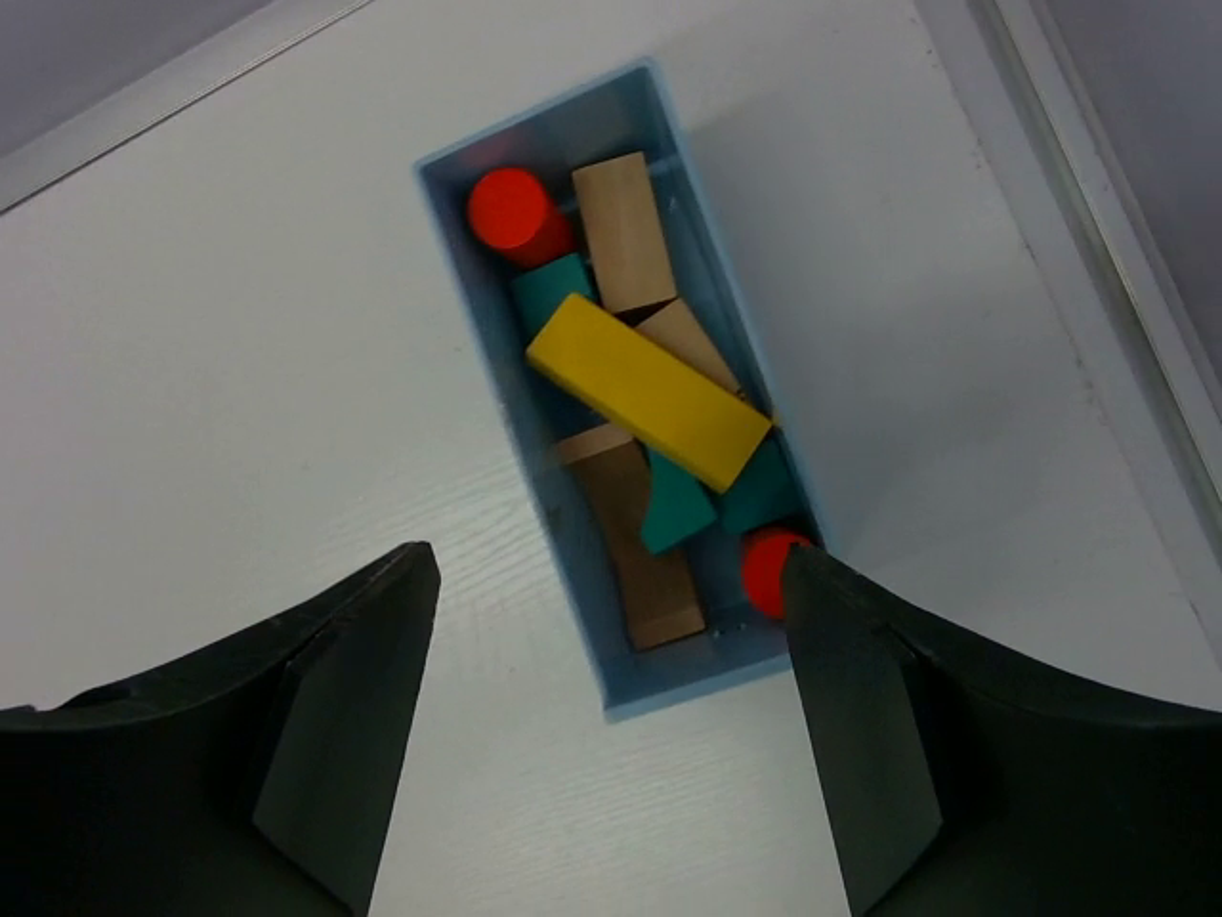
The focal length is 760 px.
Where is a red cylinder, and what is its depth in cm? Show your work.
Location: (516, 218)
Edge pixels: (484, 175), (546, 262)
Size in the image = sqrt((546 - 484)^2 + (262 - 175)^2) = 107 px
Physical size ≈ 3.2 cm
Depth = focal length * physical size / size in the image = 760 * 3.2 / 107 = 22.7 cm
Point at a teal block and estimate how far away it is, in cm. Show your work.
Location: (680, 511)
Edge pixels: (650, 501), (712, 506)
Size in the image = sqrt((712 - 650)^2 + (506 - 501)^2) = 62 px
Physical size ≈ 2.0 cm
Depth = focal length * physical size / size in the image = 760 * 2.0 / 62 = 24.5 cm
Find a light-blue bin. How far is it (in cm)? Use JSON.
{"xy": [617, 115], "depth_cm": 22.0}
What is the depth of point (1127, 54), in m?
0.247
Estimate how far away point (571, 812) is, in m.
0.281
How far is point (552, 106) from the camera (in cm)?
20.6
